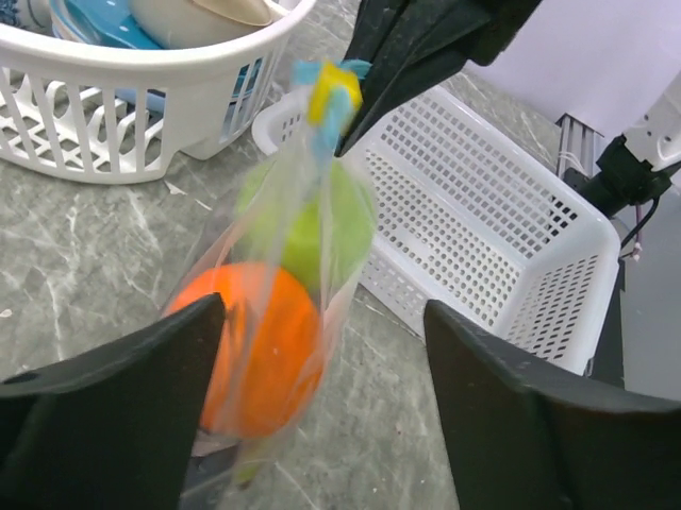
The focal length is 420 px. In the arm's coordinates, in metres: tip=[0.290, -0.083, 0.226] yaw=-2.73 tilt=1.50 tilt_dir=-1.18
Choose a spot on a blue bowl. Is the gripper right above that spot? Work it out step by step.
Blue bowl: at (97, 17)
Spot straight below the gripper: (298, 346)
Offset right in the picture ≈ -0.195 m
Offset up in the picture ≈ 0.322 m
Picture right, in the arm's axes = (cos(yaw), sin(yaw)) = (cos(-2.73), sin(-2.73)) = (-0.916, -0.400)
Picture up, in the arm's axes = (-sin(yaw), cos(yaw)) = (0.400, -0.916)
Move = offset right · picture right + offset up · picture up = -0.195 · (-0.916, -0.400) + 0.322 · (0.400, -0.916) = (0.307, -0.217) m
Target = tip + move = (0.290, -0.083) + (0.307, -0.217) = (0.597, -0.300) m
Length of the move = √(0.307² + (-0.217)²) = 0.376 m
Lined up (within 0.02 m)? 0.376 ≥ 0.02, so no
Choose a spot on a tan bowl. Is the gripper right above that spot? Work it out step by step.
Tan bowl: at (203, 17)
Spot straight below the gripper: (298, 346)
Offset right in the picture ≈ -0.102 m
Offset up in the picture ≈ 0.321 m
Picture right, in the arm's axes = (cos(yaw), sin(yaw)) = (cos(-2.73), sin(-2.73)) = (-0.916, -0.400)
Picture up, in the arm's axes = (-sin(yaw), cos(yaw)) = (0.400, -0.916)
Move = offset right · picture right + offset up · picture up = -0.102 · (-0.916, -0.400) + 0.321 · (0.400, -0.916) = (0.222, -0.253) m
Target = tip + move = (0.290, -0.083) + (0.222, -0.253) = (0.512, -0.336) m
Length of the move = √(0.222² + (-0.253)²) = 0.337 m
Lined up (within 0.02 m)? 0.337 ≥ 0.02, so no
